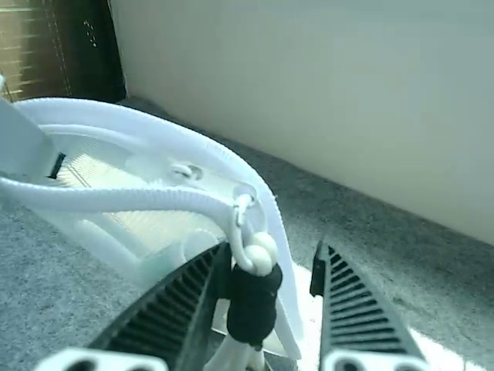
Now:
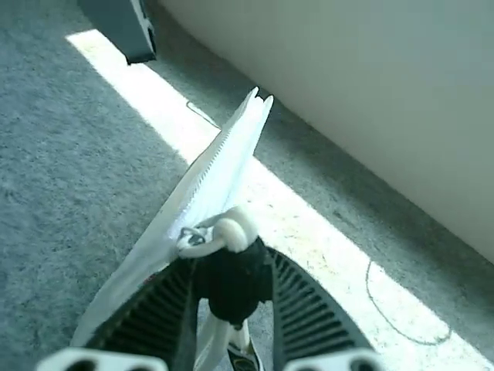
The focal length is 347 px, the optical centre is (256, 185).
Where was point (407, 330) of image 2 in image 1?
out of view
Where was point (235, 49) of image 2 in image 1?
[228, 123]
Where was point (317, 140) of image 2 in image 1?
[346, 198]
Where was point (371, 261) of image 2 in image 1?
[466, 362]
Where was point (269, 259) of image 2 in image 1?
on the gripper
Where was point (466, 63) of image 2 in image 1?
out of view
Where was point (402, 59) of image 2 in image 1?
[416, 86]
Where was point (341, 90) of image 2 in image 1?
[355, 136]
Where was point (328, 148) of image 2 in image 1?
[361, 204]
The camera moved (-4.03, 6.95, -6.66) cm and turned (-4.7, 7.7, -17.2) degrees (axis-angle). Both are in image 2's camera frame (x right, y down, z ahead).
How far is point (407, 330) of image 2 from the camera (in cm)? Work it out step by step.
In image 1: out of view, so can't triangulate
Depth ≈ 31.3 cm
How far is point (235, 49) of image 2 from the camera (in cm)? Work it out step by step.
In image 1: (228, 123)
Lens distortion: small
With the camera's turn undone = (228, 123) rotated by (4.7, -7.7, 17.2) degrees = (205, 79)
Disparity in x = 205 − 235 = -30 px
Pixels from centre = 205 − 256 = -51 px
Depth = (focal length × move right − pixels from centre × move ahead) / disparity = (347 × (-4.03) − (-51) × (-6.66)) / (-30) = (-1398.41 − 339.66) / (-30) = -1738.07 / (-30) = 57.9 cm
